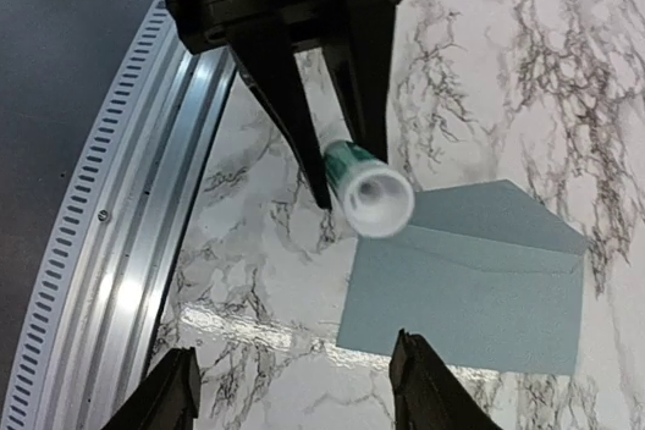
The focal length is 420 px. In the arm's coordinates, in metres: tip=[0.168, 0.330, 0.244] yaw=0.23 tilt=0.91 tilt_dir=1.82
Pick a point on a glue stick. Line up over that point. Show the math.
Glue stick: pixel (376, 197)
Spot straight below the gripper: (288, 354)
Error right in the picture ≈ 0.026 m
Error up in the picture ≈ 0.046 m
Picture right, in the arm's axes = (cos(yaw), sin(yaw)) = (cos(0.23), sin(0.23)) = (0.974, 0.228)
Picture up, in the arm's axes = (-sin(yaw), cos(yaw)) = (-0.228, 0.974)
Move = error right × picture right + error up × picture up = 0.026 × (0.974, 0.228) + 0.046 × (-0.228, 0.974) = (0.015, 0.051) m
New position = tip + move = (0.168, 0.330) + (0.015, 0.051) = (0.183, 0.381) m
Length of the move = √(0.015² + 0.051²) = 0.053 m
Lined up before the move (within 0.02 m)? 0.053 ≥ 0.02, so no
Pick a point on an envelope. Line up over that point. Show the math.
Envelope: pixel (481, 276)
Spot straight below the gripper: (288, 354)
Error right in the picture ≈ 0.163 m
Error up in the picture ≈ 0.052 m
Picture right, in the arm's axes = (cos(yaw), sin(yaw)) = (cos(0.23), sin(0.23)) = (0.974, 0.228)
Picture up, in the arm's axes = (-sin(yaw), cos(yaw)) = (-0.228, 0.974)
Move = error right × picture right + error up × picture up = 0.163 × (0.974, 0.228) + 0.052 × (-0.228, 0.974) = (0.147, 0.088) m
New position = tip + move = (0.168, 0.330) + (0.147, 0.088) = (0.315, 0.418) m
Length of the move = √(0.147² + 0.088²) = 0.171 m
Lined up before the move (within 0.02 m)? 0.171 ≥ 0.02, so no
